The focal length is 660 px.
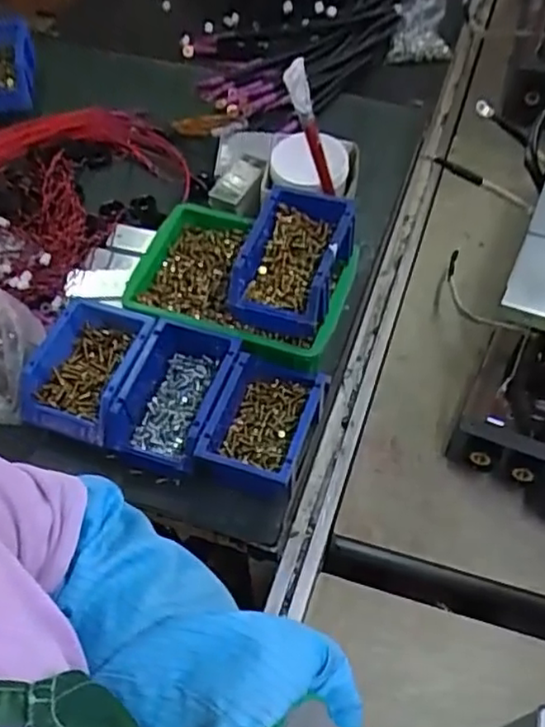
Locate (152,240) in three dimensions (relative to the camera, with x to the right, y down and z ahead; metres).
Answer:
(-0.158, -0.158, 0.899)

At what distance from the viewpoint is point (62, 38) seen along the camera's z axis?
120.1 centimetres

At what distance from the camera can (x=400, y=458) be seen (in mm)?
762

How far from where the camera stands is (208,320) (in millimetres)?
772

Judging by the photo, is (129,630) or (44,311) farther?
(44,311)

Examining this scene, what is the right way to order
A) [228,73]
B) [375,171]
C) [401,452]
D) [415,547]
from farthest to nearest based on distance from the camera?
[228,73] > [375,171] > [401,452] > [415,547]

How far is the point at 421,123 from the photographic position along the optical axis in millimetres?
1132

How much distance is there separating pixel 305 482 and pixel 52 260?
1.439 ft

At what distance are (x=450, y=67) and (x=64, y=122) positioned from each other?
0.66m

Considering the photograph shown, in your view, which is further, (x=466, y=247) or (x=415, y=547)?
(x=466, y=247)

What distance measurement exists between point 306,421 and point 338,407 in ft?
0.33

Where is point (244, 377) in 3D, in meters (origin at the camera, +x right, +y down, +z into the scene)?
(-0.031, 0.018, 0.762)

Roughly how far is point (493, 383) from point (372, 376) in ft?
0.51

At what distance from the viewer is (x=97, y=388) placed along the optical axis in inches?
29.72

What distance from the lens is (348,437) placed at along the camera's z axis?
77.6 cm

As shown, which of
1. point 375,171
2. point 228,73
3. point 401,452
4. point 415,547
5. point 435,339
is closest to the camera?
point 415,547

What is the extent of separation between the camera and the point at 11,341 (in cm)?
76.7

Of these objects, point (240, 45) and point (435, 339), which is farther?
point (240, 45)

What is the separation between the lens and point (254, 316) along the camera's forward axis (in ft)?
2.46

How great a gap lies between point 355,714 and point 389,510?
0.42 meters

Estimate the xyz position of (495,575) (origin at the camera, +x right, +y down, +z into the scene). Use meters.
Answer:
(0.236, 0.223, 0.667)

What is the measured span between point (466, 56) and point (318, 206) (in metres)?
0.65

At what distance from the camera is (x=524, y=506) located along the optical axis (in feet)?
2.31
